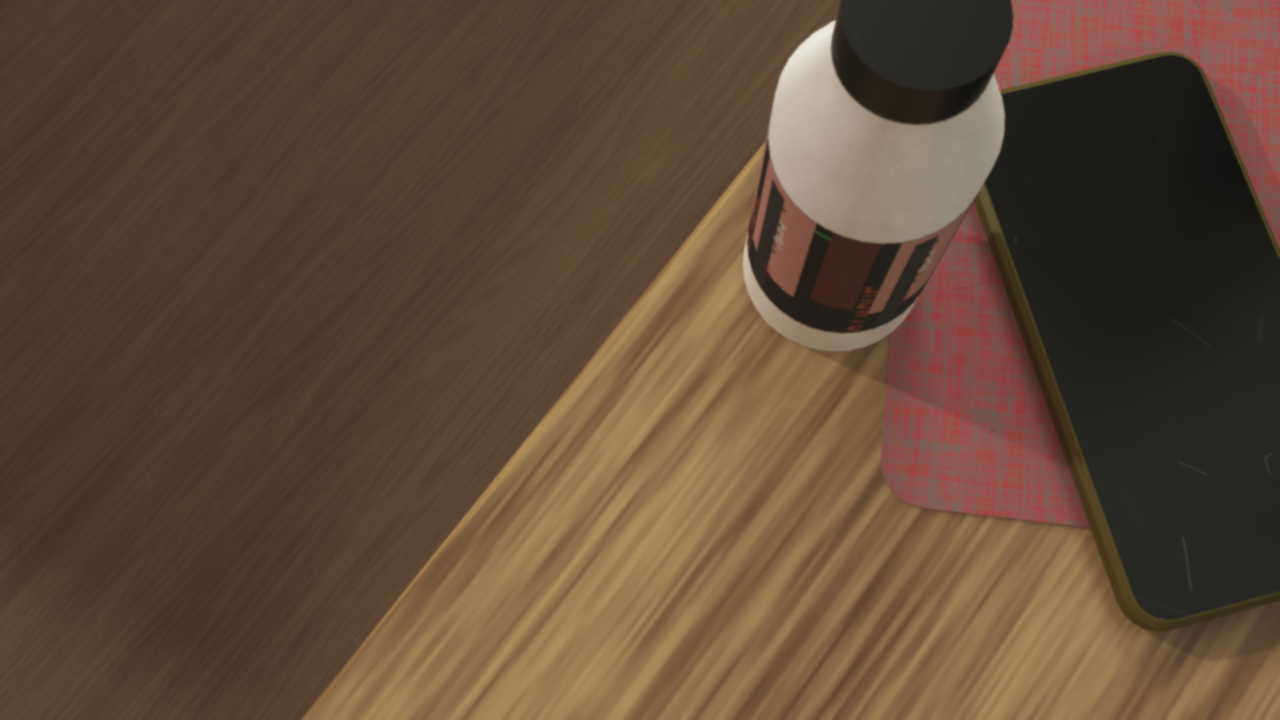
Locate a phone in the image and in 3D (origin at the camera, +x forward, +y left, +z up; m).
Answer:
[1149,327], at (0.347, -0.127, 0.008)

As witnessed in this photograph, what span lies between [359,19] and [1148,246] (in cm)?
89.5

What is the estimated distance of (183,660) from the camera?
3.233ft

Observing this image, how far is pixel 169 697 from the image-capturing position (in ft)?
3.209

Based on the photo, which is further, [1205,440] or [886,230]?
[1205,440]

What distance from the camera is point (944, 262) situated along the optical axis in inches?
14.20

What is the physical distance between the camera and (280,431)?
1.034 m

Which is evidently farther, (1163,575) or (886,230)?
(1163,575)

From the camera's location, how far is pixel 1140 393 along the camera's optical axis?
342 mm

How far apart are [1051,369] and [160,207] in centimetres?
89.0

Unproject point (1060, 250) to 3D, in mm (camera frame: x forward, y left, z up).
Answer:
(353, -106, 28)

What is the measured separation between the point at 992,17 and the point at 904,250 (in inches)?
2.35

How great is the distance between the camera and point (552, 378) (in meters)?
1.047

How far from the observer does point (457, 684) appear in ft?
1.083

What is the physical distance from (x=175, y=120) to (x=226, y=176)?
0.066m

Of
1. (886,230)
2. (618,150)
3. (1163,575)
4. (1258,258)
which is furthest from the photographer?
(618,150)

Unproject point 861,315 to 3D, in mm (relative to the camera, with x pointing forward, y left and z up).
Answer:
(327, -52, 10)

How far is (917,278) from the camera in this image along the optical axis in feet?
1.029
